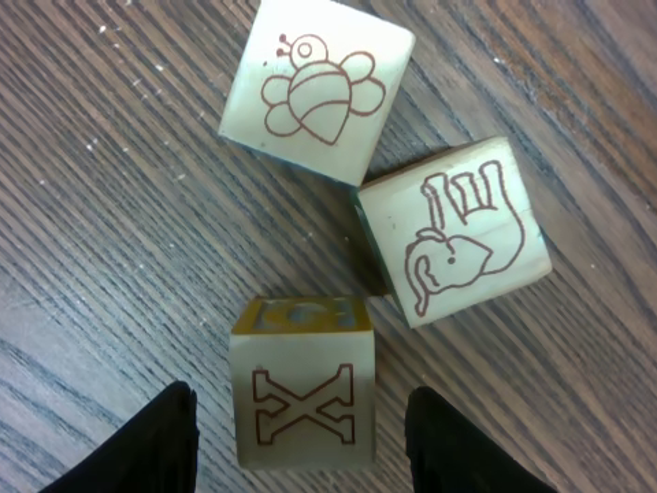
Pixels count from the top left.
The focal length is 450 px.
### How far is the elephant cube at column 445, row 211 from my fingertips (m)? Number only.
0.049

### How far apart are the jaw tips and the bee cube at column 326, row 55 (m)? Number only.
0.071

